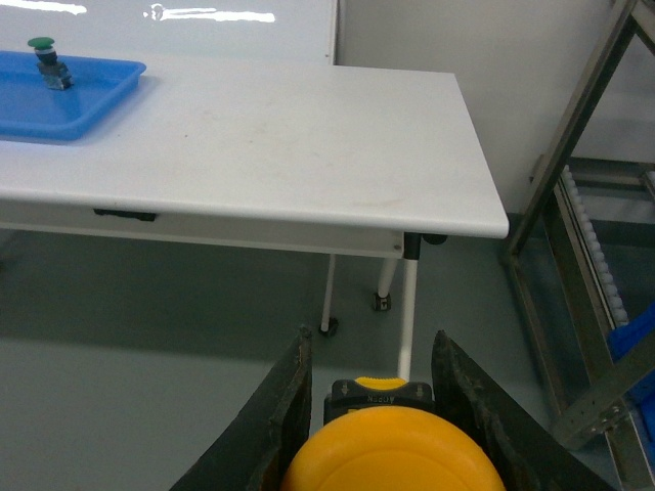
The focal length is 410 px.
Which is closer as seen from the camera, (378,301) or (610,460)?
(610,460)

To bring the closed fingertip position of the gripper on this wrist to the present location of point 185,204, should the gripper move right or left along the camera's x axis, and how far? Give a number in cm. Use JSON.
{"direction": "left", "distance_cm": 20.1}

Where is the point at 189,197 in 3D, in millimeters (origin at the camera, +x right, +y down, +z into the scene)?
(-188, -70, 527)

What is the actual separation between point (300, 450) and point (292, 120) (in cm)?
67.0

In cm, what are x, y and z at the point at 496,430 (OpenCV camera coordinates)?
(2.6, 2.9, 6.6)

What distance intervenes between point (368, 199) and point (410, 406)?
0.474m

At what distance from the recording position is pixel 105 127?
63.8cm

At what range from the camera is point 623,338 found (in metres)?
0.923

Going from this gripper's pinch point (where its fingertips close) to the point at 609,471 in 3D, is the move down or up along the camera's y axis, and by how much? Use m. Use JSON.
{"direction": "down", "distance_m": 0.516}

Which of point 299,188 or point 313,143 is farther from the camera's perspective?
point 313,143

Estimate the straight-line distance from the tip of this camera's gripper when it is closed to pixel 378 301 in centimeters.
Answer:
122.8

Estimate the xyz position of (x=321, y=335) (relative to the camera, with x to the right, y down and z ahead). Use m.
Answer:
(-0.045, 0.254, 1.267)

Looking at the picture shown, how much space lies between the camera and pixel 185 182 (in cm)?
54.9

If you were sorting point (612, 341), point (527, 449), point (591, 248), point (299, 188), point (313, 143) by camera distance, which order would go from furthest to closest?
point (591, 248), point (612, 341), point (313, 143), point (299, 188), point (527, 449)

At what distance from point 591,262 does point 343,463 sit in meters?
1.300

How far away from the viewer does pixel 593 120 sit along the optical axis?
1289mm

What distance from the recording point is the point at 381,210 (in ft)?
1.742

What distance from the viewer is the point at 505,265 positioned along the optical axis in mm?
1526

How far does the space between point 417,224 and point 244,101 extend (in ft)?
1.331

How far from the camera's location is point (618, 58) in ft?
3.225

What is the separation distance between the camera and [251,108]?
707 mm

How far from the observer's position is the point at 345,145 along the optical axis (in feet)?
2.091

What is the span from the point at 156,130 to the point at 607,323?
1.083 meters

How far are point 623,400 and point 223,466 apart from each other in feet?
3.313

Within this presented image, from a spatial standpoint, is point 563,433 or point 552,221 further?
point 552,221

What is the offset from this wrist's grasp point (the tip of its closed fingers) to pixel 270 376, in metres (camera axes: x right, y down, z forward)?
(-0.022, 0.001, -0.022)

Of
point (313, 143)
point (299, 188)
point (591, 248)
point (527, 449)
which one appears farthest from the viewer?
point (591, 248)
